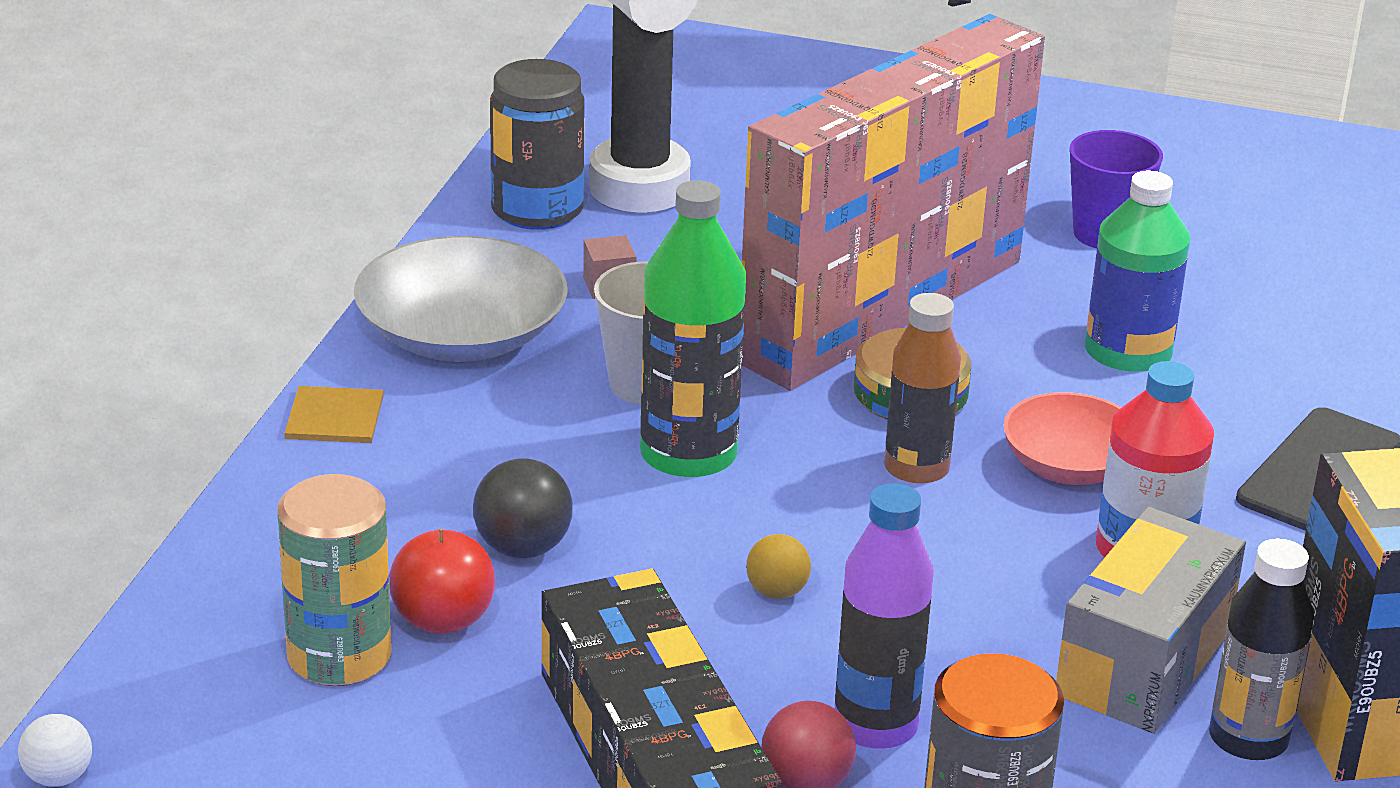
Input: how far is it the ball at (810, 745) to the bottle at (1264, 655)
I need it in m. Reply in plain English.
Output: They're about 0.28 m apart.
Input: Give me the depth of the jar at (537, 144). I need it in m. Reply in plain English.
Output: The camera is 2.13 m from the jar at (537, 144).
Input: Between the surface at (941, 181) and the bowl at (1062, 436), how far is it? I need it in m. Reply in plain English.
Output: Roughly 0.22 m.
